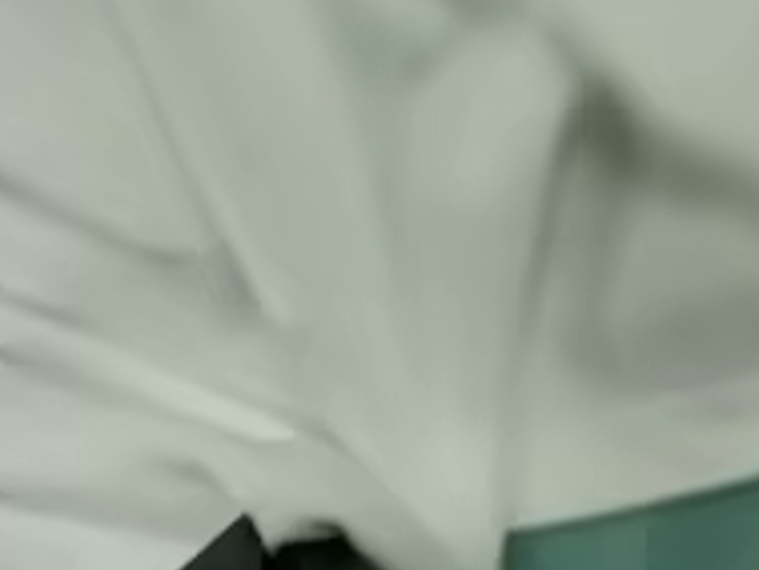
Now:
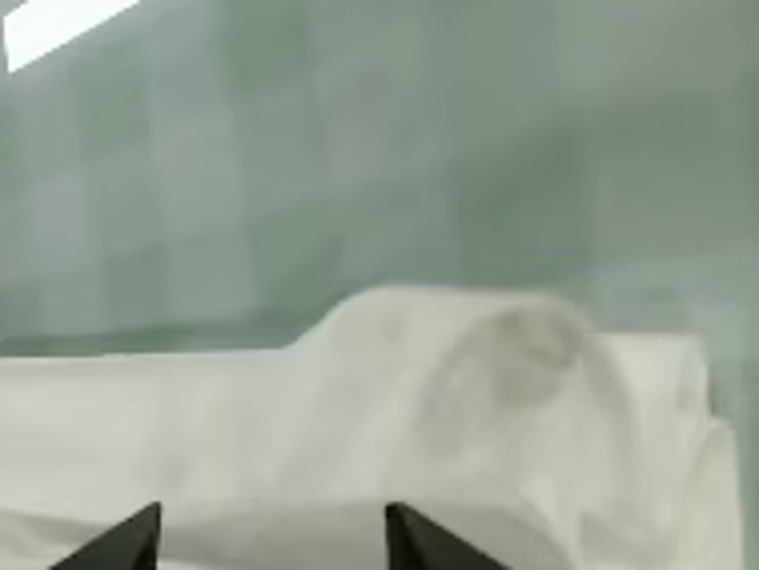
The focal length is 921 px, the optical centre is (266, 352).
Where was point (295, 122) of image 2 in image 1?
out of view
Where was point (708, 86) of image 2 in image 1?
out of view
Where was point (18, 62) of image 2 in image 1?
out of view
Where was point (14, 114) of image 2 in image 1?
out of view
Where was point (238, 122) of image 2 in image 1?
out of view
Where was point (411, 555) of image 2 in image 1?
on the gripper
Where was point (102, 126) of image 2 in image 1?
out of view
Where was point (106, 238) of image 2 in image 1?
out of view
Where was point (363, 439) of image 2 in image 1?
out of view
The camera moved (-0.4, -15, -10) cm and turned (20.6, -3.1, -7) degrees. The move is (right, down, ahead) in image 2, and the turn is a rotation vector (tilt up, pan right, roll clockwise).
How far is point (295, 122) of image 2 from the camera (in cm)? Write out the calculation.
In image 1: out of view, so can't triangulate
Depth ≈ 29.5 cm
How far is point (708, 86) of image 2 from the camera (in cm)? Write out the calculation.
In image 1: out of view, so can't triangulate
Depth ≈ 21.8 cm
